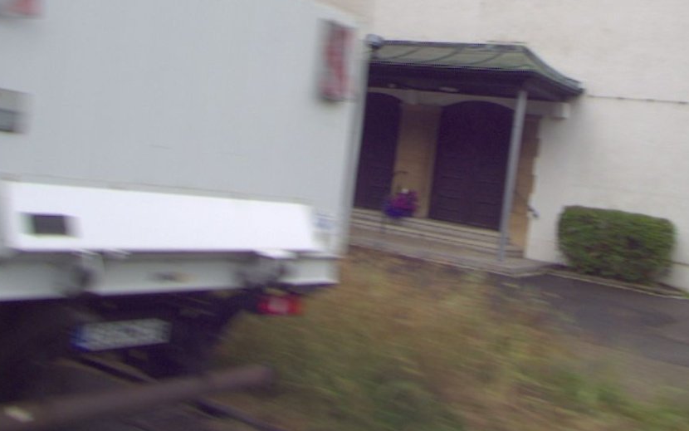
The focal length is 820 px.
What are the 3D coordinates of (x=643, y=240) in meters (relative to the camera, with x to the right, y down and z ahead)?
(4.85, 0.38, 12.92)

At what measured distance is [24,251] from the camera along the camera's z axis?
10.2 feet

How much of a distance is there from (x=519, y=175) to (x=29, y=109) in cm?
1260

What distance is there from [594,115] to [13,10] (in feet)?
41.2

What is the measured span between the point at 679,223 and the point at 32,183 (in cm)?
1210

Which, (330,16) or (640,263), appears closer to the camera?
(330,16)

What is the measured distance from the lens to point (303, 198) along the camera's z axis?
4.57m

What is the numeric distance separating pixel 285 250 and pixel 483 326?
2170 millimetres

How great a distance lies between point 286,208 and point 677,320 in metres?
7.59

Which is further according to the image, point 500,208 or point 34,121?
point 500,208

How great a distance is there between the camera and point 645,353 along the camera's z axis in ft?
25.9

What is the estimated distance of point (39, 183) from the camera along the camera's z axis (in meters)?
3.28

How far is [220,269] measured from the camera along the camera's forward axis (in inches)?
165

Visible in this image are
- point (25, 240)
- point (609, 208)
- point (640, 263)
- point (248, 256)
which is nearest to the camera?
point (25, 240)

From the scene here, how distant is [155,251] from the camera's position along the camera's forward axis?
3.63 metres

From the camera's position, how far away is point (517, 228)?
1502cm

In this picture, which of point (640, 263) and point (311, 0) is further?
point (640, 263)

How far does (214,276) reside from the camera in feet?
13.6

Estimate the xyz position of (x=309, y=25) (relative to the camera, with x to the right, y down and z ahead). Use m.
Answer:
(-0.19, -1.00, 4.46)

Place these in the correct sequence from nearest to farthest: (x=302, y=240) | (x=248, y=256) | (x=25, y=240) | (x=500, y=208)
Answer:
(x=25, y=240), (x=248, y=256), (x=302, y=240), (x=500, y=208)

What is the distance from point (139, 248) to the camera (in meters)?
3.56

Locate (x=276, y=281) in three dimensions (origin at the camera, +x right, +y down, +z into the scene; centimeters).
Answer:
(-34, 32, 425)

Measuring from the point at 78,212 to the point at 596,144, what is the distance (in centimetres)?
1218
